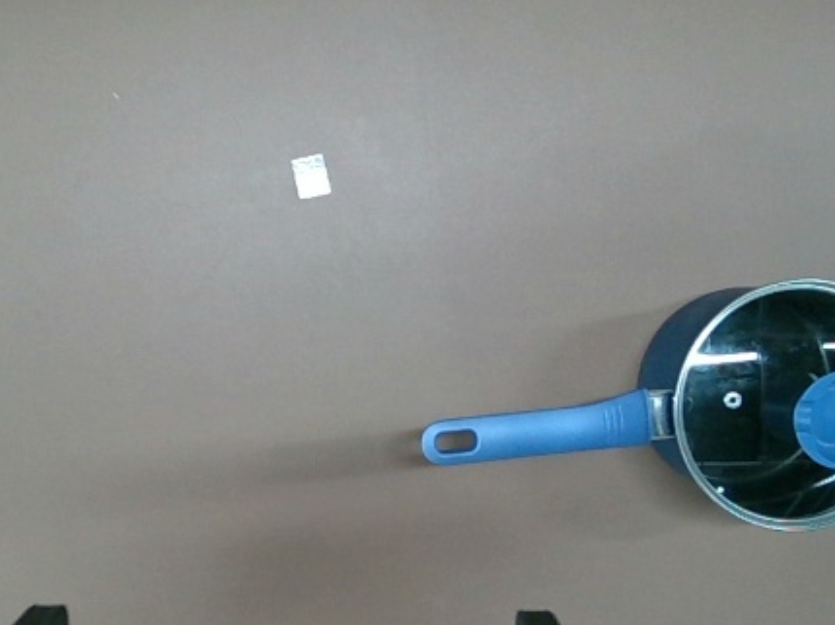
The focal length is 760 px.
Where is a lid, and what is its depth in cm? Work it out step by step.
Position in the image: (797, 400)
Edge pixels: (799, 281), (799, 528)
Apparent size = 528 - 281 = 247 px
True size ≈ 17.0 cm
Depth = focal length * true size / apparent size = 760 * 17.0 / 247 = 52.3 cm
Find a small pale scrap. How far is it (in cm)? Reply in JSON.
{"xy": [312, 183], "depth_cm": 57.8}
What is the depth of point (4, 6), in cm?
56.8
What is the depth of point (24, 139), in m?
0.57
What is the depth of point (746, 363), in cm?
51.3
